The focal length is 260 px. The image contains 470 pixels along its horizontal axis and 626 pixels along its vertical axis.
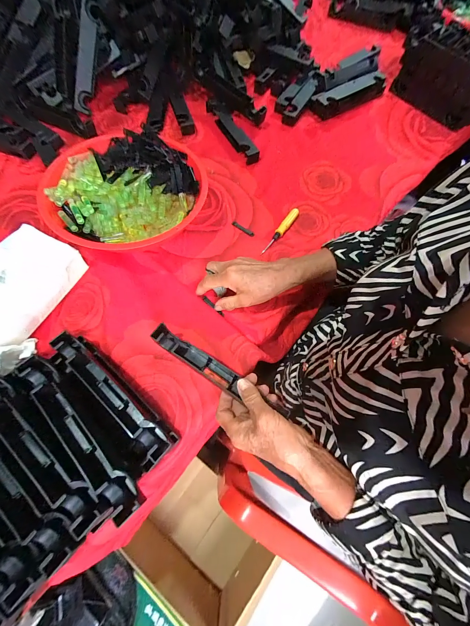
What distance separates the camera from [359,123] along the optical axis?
0.62m

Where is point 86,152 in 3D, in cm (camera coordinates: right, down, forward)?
(-24.9, -26.9, 43.4)

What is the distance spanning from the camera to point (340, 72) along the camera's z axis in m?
0.64

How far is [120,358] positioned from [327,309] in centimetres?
36.8

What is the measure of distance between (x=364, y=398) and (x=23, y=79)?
88.2 centimetres

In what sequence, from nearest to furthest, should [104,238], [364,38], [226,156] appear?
[104,238], [226,156], [364,38]

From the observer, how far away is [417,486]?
0.18m

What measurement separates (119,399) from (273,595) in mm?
989

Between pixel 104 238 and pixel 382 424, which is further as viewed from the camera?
pixel 104 238

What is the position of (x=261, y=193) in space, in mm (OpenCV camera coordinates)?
(52, -237, 514)

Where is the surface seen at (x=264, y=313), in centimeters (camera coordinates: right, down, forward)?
(4.8, 0.0, 41.6)

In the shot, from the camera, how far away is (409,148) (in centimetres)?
58.6

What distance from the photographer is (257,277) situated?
0.36 metres

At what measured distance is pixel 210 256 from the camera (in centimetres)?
44.2

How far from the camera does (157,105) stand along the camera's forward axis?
60.6cm

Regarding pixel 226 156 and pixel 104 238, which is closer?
pixel 104 238

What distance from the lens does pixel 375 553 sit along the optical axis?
0.773 ft

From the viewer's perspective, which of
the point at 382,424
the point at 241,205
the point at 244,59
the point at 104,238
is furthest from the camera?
the point at 244,59

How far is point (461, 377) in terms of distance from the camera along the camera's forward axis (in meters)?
0.15

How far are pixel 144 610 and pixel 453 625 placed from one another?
2.255 feet

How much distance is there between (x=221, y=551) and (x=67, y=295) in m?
0.80

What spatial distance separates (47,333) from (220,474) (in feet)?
1.60

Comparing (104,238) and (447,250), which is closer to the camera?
(447,250)
